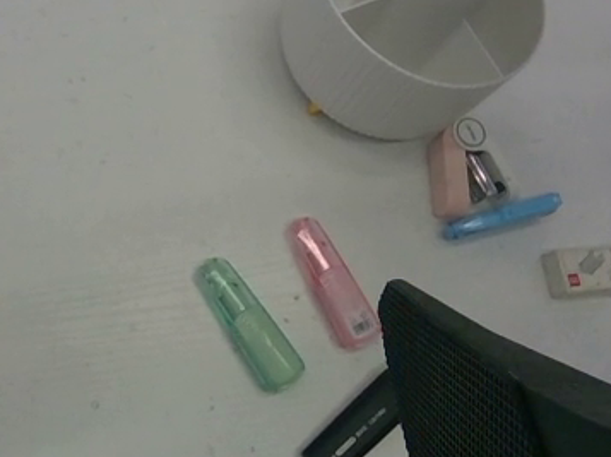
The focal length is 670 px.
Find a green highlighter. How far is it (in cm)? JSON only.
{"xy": [276, 365], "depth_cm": 38.0}
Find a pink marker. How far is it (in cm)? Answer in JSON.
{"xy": [353, 319], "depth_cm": 39.8}
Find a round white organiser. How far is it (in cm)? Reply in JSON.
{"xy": [360, 33], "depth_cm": 40.0}
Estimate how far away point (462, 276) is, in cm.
43.8
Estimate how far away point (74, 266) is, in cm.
38.7
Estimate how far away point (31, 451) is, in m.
0.350
